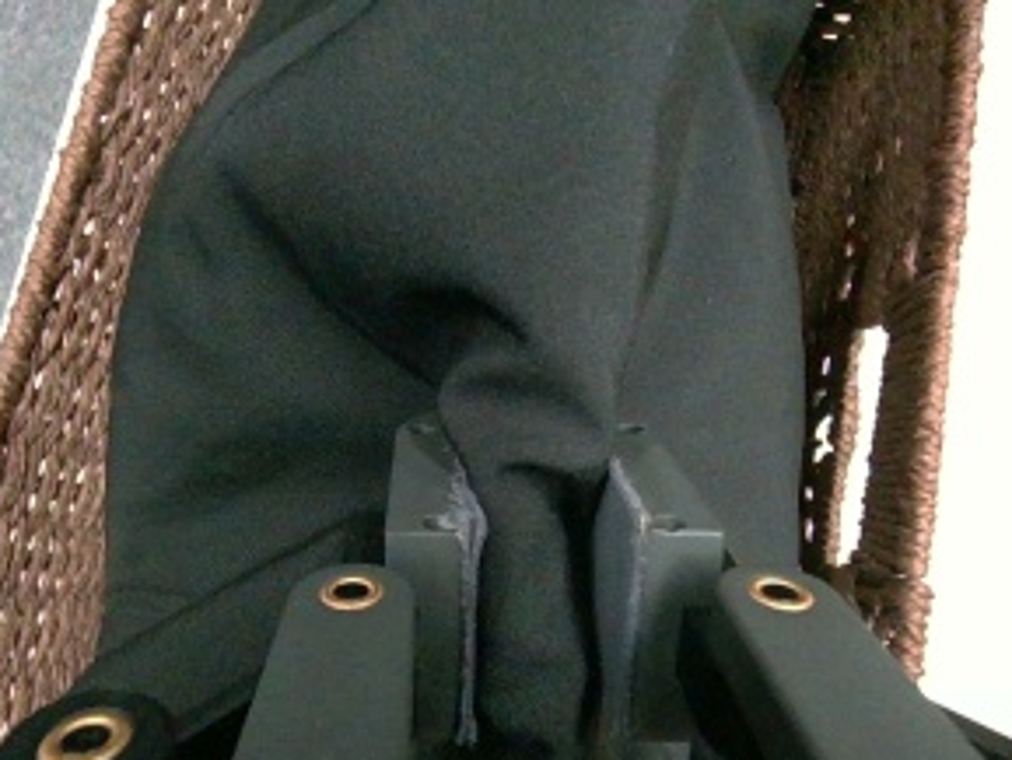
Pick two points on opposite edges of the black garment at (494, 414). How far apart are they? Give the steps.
Physical span ≈ 12.4 cm
Edge pixels: (113, 406), (799, 422)
Span in the image = sqrt((799 - 113)^2 + (422 - 406)^2) = 686 px
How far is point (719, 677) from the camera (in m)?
0.068
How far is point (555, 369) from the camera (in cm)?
8.6
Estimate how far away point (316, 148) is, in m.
0.102
